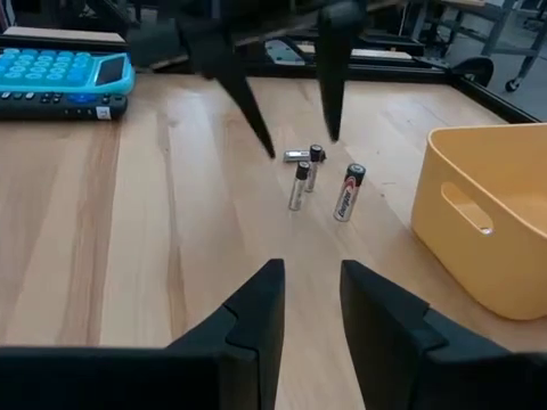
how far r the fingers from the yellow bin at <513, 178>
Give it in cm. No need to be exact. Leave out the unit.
33
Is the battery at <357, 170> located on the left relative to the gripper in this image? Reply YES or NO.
NO
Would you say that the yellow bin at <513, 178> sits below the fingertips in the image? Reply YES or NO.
NO
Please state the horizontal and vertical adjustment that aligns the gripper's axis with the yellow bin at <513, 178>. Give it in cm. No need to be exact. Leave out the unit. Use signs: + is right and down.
(21, 4)
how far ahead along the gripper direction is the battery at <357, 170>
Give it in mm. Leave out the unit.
178
